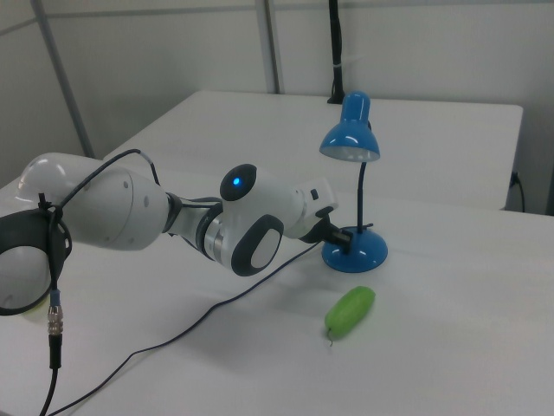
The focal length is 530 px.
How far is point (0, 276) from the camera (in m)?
0.512
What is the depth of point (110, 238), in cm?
65.9
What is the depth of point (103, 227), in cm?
64.1
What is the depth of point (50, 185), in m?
0.597
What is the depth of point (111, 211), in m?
0.639
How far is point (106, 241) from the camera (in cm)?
66.1
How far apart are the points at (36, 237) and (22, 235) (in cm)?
1.5
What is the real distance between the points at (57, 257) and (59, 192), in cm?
8.0
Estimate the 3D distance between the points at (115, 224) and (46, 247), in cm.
11.0
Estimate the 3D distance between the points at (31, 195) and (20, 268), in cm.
10.8
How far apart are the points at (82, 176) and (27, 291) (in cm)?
15.2
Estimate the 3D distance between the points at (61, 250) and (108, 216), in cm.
7.9
